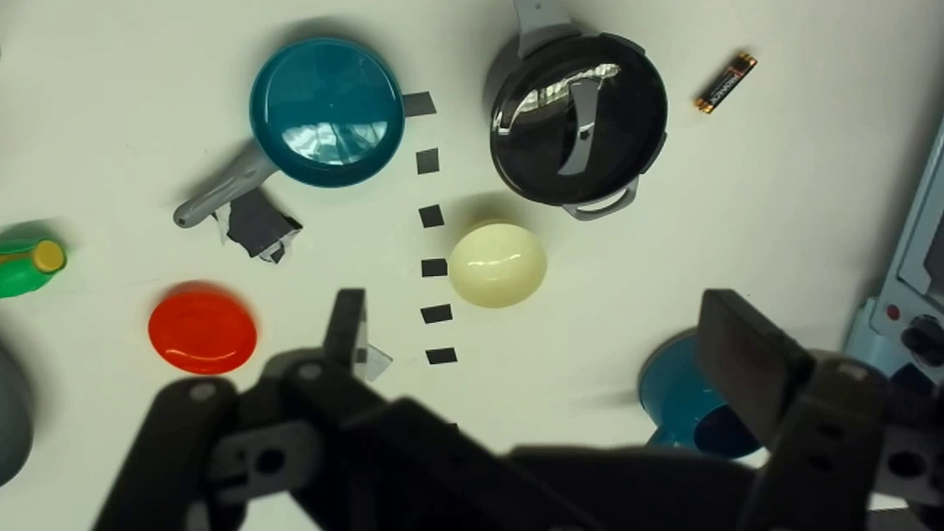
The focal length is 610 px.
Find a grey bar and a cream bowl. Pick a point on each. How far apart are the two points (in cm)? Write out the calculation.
Grey bar: pixel (584, 107), depth: about 38.0 cm
Cream bowl: pixel (498, 263), depth: about 52.0 cm
Difference across the image: about 10.9 cm
Depth difference = 52.0 - 38.0 = 14.0 cm
Total distance = sqrt(difference across the image^2 + depth difference^2) = sqrt(10.9^2 + 14.0^2) = 17.7 cm
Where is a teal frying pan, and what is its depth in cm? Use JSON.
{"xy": [327, 107], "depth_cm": 47.0}
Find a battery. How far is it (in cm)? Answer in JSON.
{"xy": [725, 81], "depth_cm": 45.6}
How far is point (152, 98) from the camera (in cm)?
46.7
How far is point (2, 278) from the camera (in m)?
0.490
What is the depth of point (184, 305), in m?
0.555
